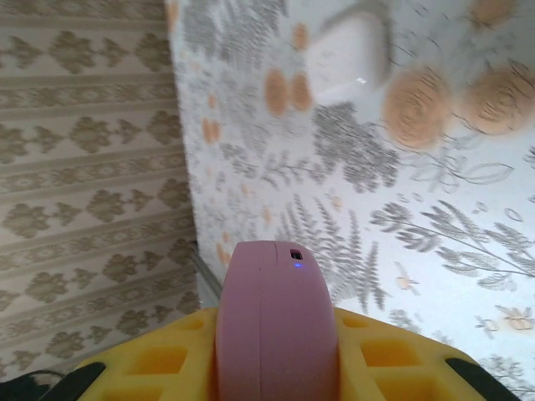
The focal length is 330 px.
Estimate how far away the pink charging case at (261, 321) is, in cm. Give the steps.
Physical size ≈ 2.6 cm
Opposite edges: (217, 321), (334, 321)
Size in pixels = 334 − 217 = 117 px
Depth = focal length × physical size / size in pixels = 330 × 2.6 / 117 = 7.3 cm
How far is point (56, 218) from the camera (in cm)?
61.4
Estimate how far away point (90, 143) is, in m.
0.609
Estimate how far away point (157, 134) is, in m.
0.661
